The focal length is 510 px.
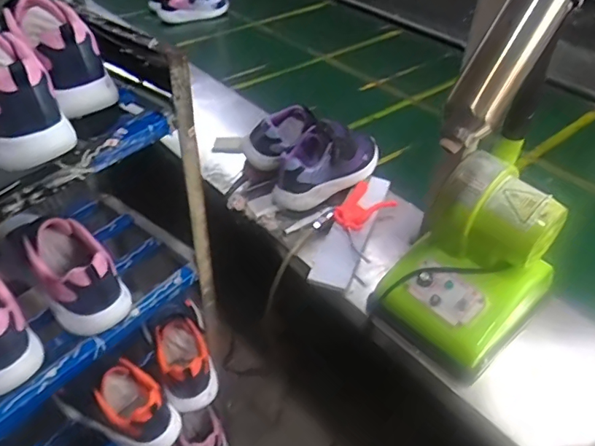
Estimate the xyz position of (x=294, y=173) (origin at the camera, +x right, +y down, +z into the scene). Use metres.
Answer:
(-0.006, -0.085, 0.876)

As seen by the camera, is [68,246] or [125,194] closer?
[68,246]

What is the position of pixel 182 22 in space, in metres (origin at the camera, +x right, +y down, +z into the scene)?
(-0.380, -0.665, 1.681)

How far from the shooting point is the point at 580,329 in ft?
2.859

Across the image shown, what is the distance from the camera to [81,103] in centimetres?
52.7

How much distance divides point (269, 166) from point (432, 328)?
0.421 m

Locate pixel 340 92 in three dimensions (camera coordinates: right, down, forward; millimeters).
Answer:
(112, -339, 1317)

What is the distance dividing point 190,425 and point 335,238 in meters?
0.466

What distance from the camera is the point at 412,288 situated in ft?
2.405

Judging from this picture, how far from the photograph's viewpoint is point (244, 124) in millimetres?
1350

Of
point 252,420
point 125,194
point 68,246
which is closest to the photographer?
point 68,246

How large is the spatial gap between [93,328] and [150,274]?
654 mm

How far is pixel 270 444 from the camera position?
4.210ft

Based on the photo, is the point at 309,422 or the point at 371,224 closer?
the point at 371,224

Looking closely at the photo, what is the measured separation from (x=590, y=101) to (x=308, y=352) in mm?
1064

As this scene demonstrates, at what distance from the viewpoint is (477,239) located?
0.719 m

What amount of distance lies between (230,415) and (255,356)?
0.184 metres

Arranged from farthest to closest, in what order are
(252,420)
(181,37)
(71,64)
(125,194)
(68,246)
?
(181,37)
(252,420)
(125,194)
(68,246)
(71,64)

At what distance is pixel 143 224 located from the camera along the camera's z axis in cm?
78.6

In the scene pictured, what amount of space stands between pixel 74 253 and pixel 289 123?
47.4cm

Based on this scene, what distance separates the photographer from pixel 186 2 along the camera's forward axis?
5.361 feet

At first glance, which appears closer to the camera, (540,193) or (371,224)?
(540,193)

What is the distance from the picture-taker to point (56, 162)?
47.4 cm
